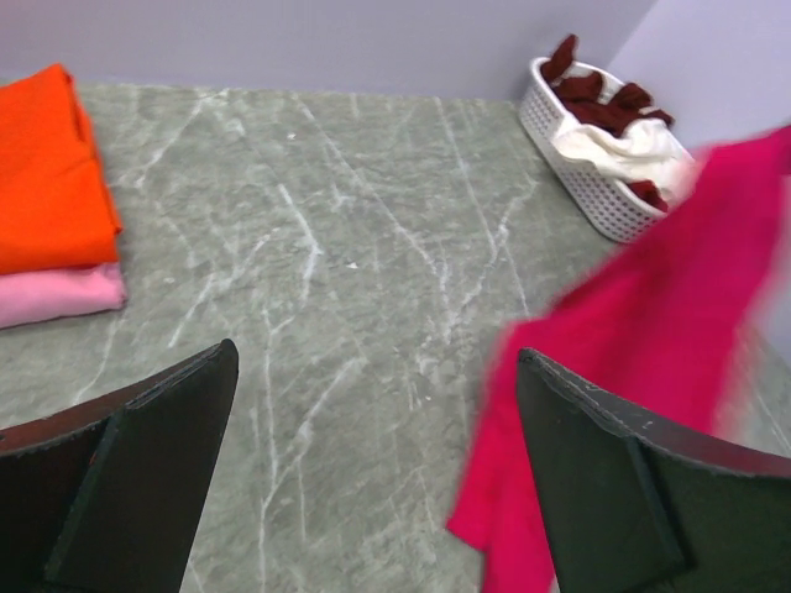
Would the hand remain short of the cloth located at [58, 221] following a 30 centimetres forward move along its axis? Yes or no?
No
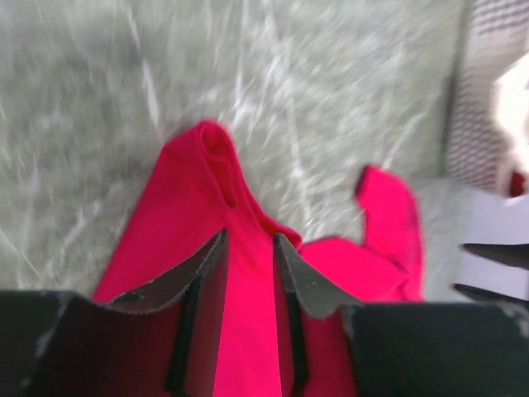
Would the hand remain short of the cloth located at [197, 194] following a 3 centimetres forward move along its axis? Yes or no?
Yes
